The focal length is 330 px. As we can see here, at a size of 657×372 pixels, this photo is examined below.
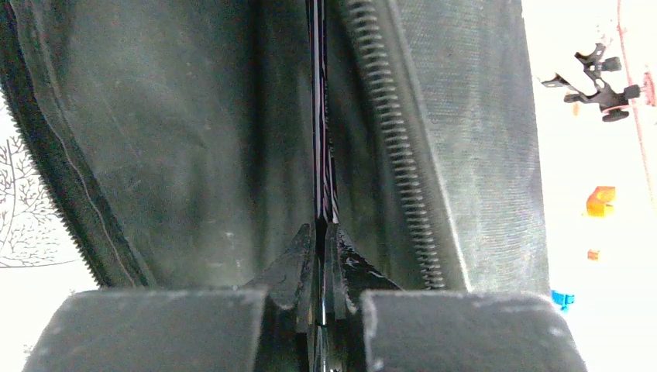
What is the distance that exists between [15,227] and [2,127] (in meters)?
0.034

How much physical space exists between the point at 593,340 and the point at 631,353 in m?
0.049

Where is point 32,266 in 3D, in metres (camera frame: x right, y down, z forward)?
(-0.106, 0.028, 0.118)

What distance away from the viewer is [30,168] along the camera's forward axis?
0.116 metres

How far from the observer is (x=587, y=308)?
0.569 meters

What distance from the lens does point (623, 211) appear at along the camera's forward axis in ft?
1.945

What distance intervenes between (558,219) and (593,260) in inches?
8.07

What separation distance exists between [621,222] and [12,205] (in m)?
0.796

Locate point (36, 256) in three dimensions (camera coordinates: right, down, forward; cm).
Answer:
(-10.5, 2.4, 11.8)

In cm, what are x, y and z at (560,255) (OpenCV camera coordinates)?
(33.1, 9.5, 47.4)

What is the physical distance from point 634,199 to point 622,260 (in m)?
0.110

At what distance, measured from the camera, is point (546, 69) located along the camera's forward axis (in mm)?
385

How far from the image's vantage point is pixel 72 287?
12.5 centimetres

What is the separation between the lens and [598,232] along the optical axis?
0.598m

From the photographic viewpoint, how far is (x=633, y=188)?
1.941 ft

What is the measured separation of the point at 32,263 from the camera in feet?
0.385

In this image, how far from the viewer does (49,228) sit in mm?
120
